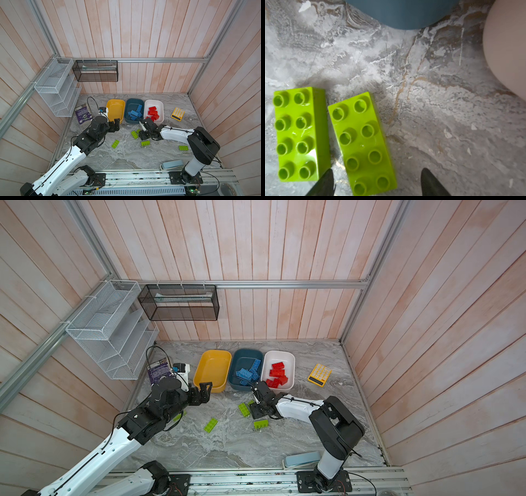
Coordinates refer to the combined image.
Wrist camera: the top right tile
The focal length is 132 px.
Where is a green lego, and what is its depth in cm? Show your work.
Pixel: (363, 144)
Edge pixels: (340, 152), (384, 139)
Span in pixels = √((384 − 340)² + (152 − 139)²) = 46 px
True span ≈ 3.2 cm
Distance from the camera = focal length × true span / span in pixels = 132 × 3.2 / 46 = 9.2 cm
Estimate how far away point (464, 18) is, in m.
0.101
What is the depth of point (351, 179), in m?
0.090
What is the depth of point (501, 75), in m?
0.086
